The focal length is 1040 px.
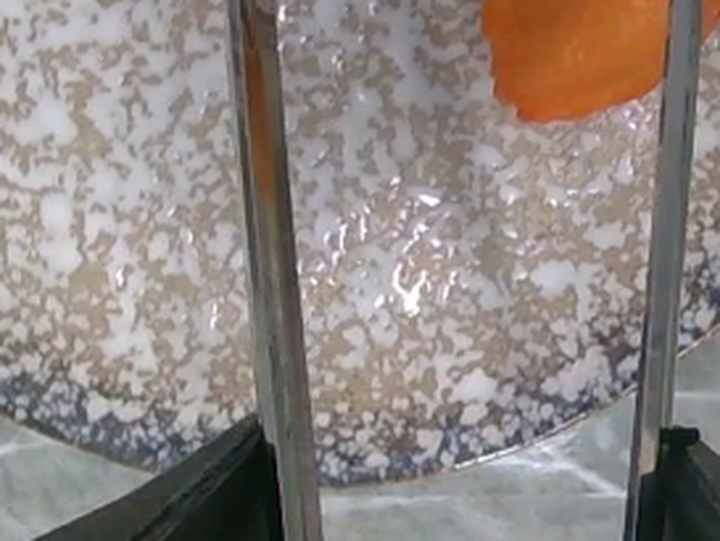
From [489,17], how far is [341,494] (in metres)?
0.130

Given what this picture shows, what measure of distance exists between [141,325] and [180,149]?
43 mm

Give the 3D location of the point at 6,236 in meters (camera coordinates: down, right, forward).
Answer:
(-0.007, -0.080, 0.250)

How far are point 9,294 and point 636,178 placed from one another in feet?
0.480

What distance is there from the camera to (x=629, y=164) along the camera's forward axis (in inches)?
8.65

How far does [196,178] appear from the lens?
23.9 cm

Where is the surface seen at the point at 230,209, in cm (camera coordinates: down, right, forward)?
(-1.3, -2.8, 24.0)

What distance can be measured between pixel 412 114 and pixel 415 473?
8.1 centimetres

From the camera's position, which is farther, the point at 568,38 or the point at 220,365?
the point at 220,365

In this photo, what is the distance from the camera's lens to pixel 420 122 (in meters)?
0.226

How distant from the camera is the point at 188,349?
250mm

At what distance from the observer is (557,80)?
0.200 meters

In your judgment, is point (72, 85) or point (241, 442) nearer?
point (241, 442)

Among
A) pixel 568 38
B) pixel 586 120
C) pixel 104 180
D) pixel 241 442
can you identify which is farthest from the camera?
pixel 104 180

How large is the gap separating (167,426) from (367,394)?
0.048 metres

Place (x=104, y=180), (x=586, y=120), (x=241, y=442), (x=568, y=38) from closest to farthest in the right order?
(x=241, y=442)
(x=568, y=38)
(x=586, y=120)
(x=104, y=180)

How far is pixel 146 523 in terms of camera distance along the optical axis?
0.342 ft

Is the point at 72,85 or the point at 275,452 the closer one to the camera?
the point at 275,452

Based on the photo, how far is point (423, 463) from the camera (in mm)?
236

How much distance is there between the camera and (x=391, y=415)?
9.49 inches

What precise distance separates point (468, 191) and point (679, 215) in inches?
1.82

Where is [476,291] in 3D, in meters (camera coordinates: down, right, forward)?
(0.005, 0.027, 0.235)

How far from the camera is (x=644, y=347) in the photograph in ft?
0.714
